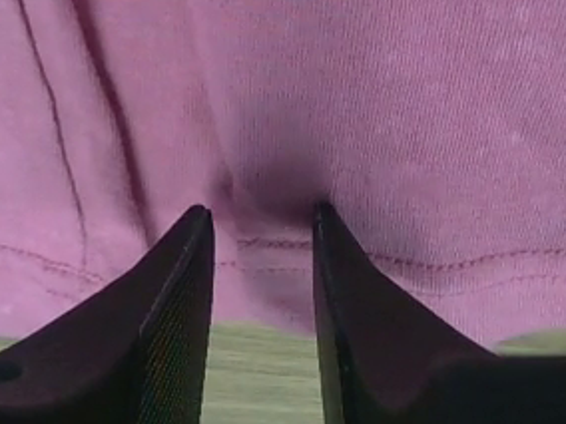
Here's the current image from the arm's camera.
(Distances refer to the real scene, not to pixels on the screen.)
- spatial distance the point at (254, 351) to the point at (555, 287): 7.4 cm
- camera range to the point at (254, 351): 19.5 cm
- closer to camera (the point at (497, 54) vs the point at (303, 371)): the point at (497, 54)
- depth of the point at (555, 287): 15.9 cm
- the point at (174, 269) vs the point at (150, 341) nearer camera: the point at (150, 341)
